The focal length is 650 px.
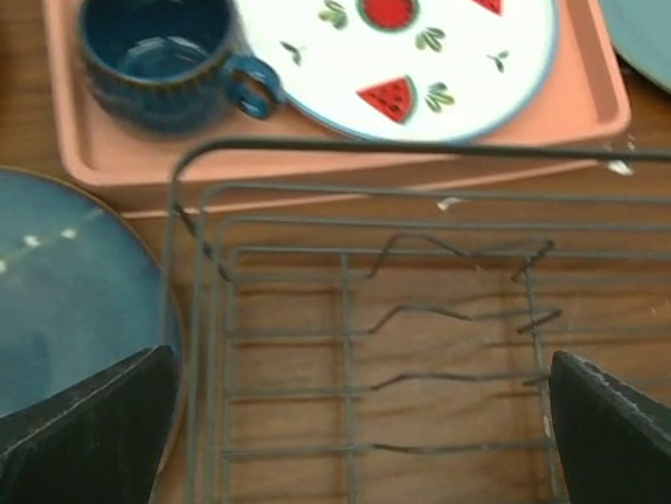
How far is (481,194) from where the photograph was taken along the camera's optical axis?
39.6 centimetres

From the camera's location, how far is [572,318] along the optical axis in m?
0.383

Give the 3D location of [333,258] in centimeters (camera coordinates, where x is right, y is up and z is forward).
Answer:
(-0.1, -0.4, 37.8)

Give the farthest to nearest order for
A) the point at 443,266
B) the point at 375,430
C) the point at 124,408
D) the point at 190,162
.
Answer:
the point at 443,266 → the point at 375,430 → the point at 190,162 → the point at 124,408

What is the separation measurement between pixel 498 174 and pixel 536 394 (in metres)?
0.138

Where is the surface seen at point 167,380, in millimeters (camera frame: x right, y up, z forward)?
(-37, -29, 148)

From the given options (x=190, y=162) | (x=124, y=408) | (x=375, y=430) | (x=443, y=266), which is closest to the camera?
(x=124, y=408)

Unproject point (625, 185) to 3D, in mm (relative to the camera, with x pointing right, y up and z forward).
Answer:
(195, 45, 417)

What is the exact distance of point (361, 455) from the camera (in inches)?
13.61

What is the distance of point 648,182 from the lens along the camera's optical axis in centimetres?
41.9

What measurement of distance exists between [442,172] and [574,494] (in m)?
0.280

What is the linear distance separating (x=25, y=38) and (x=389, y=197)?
0.774ft

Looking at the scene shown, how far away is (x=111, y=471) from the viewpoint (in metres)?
0.118

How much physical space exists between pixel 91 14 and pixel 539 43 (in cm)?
26.0

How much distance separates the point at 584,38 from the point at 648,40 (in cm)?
6.6

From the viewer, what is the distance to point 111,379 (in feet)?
0.411

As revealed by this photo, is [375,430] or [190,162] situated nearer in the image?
[190,162]

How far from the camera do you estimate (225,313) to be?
362 millimetres

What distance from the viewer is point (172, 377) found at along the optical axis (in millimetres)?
154

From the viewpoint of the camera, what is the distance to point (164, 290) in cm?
32.9

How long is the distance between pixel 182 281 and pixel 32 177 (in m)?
0.092

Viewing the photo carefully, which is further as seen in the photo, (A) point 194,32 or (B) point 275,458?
(A) point 194,32

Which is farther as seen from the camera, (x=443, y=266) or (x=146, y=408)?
(x=443, y=266)
